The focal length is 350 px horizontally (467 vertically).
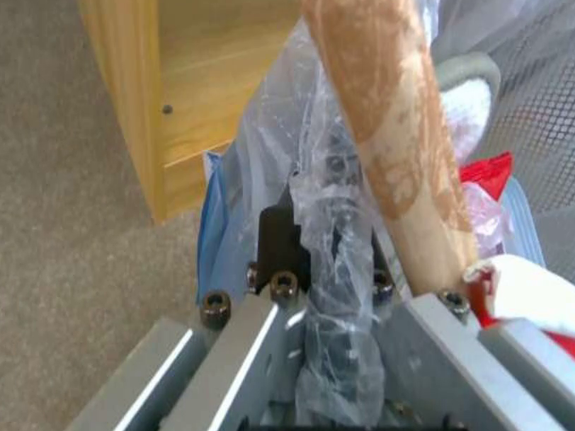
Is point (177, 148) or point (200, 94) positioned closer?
point (177, 148)

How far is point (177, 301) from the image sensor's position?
0.451 meters

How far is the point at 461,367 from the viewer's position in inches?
2.85

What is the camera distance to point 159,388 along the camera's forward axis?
73 mm

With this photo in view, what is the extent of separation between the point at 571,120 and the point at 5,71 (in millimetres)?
723

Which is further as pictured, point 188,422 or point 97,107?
point 97,107

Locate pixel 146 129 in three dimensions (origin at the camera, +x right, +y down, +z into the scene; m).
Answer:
(-0.161, -0.074, 0.387)

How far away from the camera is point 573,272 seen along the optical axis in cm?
23.4

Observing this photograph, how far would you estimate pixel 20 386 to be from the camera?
0.369 m

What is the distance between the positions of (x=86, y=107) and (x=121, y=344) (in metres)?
0.312

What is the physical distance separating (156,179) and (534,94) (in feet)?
1.280

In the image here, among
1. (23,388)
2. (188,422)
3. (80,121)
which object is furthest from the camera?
(80,121)

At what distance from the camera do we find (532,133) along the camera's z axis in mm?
224

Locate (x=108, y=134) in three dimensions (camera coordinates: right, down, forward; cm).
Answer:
(-28.5, -9.6, 53.5)

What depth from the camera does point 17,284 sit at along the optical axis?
0.410 m

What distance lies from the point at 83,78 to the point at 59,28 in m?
0.111

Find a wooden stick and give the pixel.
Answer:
(383, 109)

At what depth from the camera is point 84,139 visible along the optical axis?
520 mm
